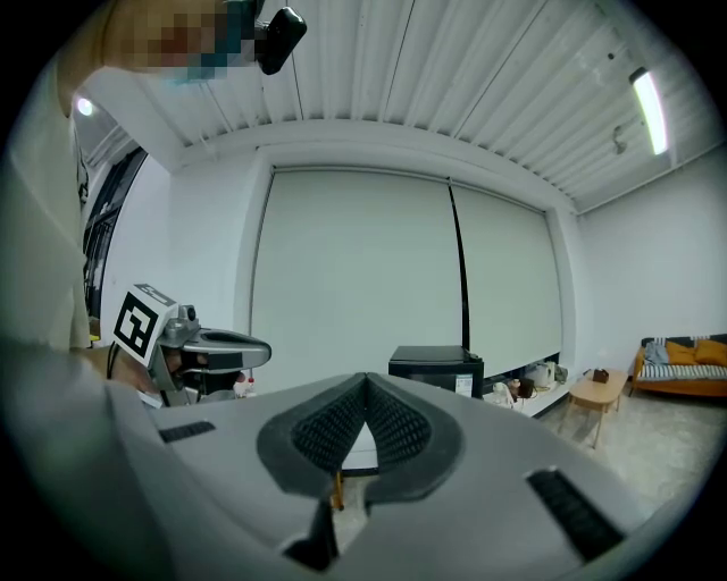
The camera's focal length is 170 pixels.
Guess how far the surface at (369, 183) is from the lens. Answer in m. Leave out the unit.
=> 1.44
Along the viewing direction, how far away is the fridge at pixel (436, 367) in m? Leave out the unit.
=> 0.63
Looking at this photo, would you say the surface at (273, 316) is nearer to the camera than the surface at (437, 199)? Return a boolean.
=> True
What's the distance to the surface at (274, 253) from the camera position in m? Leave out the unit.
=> 1.26
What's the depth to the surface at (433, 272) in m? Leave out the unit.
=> 1.41
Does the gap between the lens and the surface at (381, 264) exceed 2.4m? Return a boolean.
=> False
